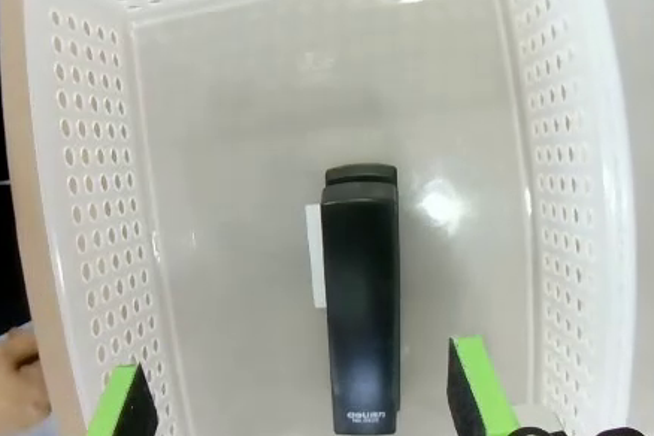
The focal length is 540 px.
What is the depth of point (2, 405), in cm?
36.2
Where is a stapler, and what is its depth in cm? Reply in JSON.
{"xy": [359, 302], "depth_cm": 20.3}
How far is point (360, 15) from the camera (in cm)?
24.1
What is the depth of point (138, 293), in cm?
25.2
